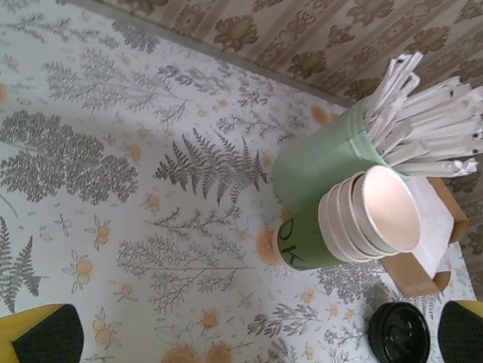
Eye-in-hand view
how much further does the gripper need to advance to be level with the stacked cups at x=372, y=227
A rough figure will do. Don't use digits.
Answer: Twenty-one centimetres.
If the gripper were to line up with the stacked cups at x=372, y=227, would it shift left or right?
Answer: Right.
